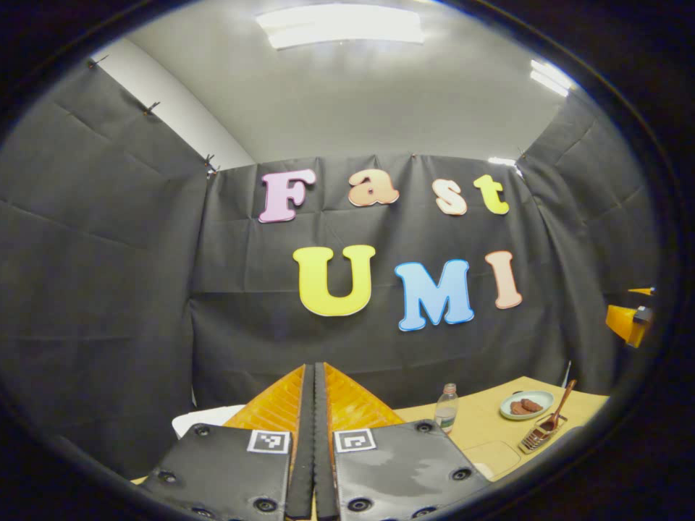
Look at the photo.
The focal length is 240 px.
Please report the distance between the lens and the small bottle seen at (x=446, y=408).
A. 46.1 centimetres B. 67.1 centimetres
A. 46.1 centimetres
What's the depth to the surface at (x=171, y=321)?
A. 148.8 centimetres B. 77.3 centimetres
B. 77.3 centimetres
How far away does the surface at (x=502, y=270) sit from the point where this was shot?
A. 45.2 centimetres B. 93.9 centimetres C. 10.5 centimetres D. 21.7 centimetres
B. 93.9 centimetres
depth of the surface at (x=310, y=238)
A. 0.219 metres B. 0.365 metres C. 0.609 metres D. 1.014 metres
D. 1.014 metres
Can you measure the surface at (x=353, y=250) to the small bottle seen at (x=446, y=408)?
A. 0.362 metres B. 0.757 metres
B. 0.757 metres
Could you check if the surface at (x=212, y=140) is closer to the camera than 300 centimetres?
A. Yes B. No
A. Yes
